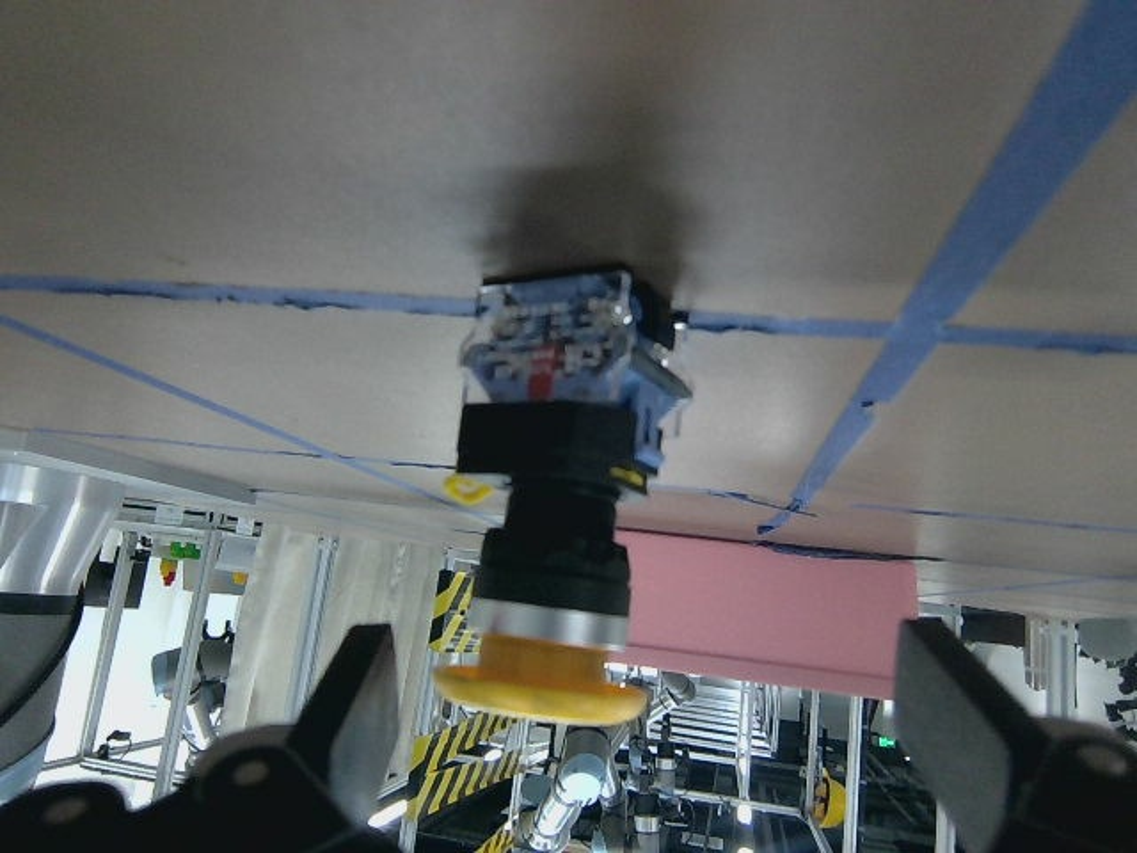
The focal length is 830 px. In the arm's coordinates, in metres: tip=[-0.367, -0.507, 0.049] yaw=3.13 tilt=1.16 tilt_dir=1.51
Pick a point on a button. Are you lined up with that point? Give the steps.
Button: at (553, 516)
Spot straight below the gripper: (643, 625)
Gap right in the picture: about -0.019 m
Gap up in the picture: about 0.010 m
Picture right, in the arm's axes = (cos(yaw), sin(yaw)) = (cos(3.13), sin(3.13)) = (-1.000, 0.012)
Picture up, in the arm's axes = (-sin(yaw), cos(yaw)) = (-0.012, -1.000)
Move = gap right * picture right + gap up * picture up = -0.019 * (-1.000, 0.012) + 0.010 * (-0.012, -1.000) = (0.019, -0.010) m
Target = tip + move = (-0.367, -0.507) + (0.019, -0.010) = (-0.348, -0.517) m
Distance to move = sqrt(0.019^2 + (-0.010)^2) = 0.021 m
Lined up (within 0.02 m)? 0.021 >= 0.02, so no
